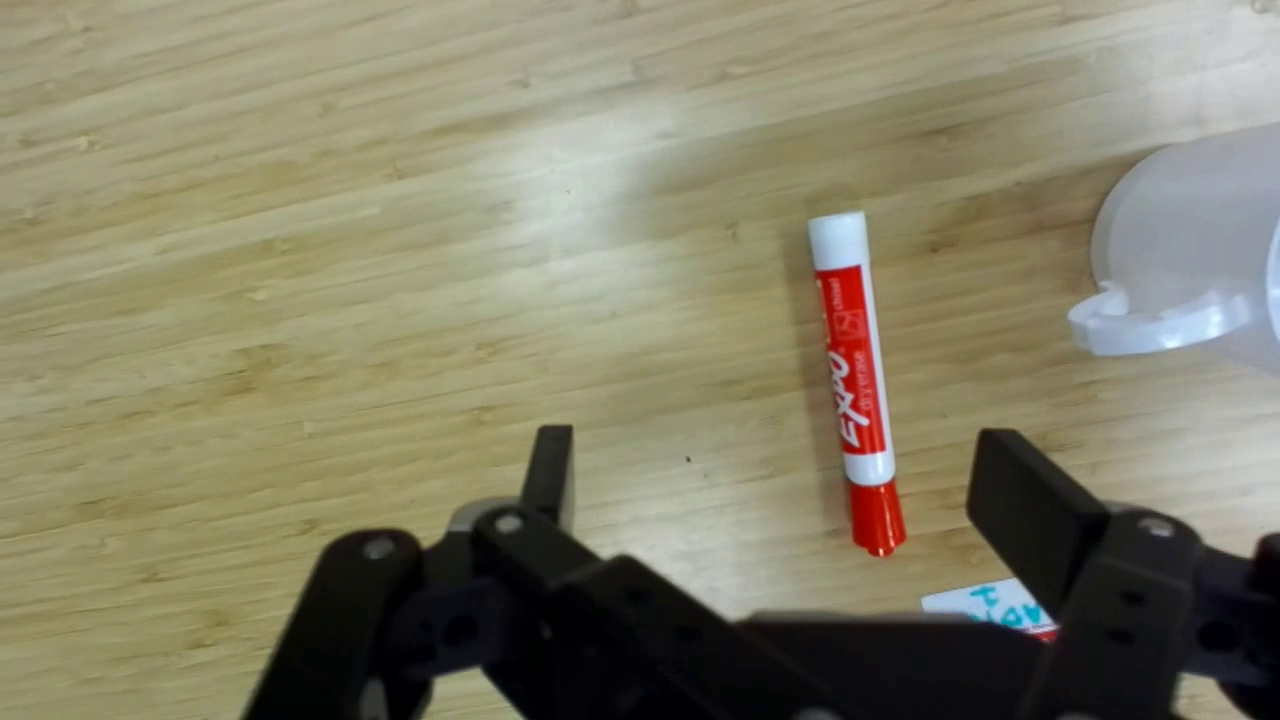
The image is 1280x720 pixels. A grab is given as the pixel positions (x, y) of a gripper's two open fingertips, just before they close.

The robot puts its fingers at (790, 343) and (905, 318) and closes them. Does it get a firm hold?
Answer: Yes

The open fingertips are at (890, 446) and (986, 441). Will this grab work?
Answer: No

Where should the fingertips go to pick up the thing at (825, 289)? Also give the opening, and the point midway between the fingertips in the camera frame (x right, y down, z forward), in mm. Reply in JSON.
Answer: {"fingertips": [[799, 396], [911, 378]], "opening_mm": 38, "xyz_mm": [73, 8, 252]}

